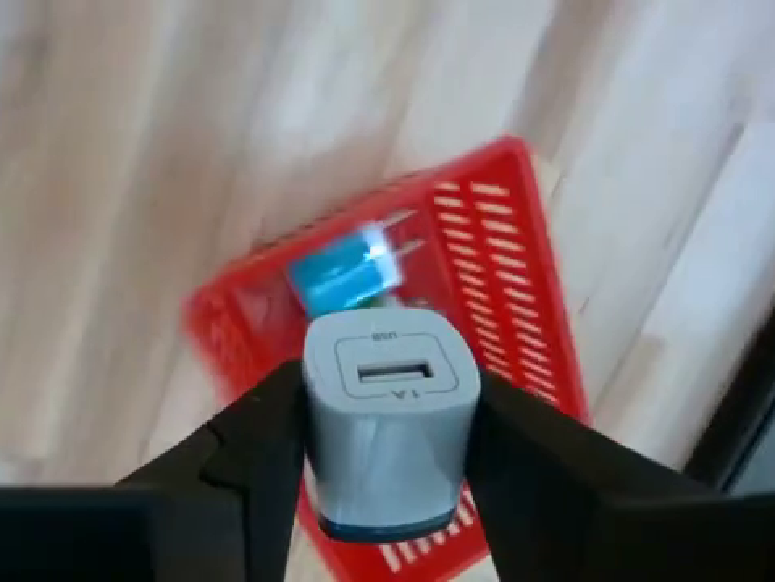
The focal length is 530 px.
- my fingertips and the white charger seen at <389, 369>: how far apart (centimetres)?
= 1.8
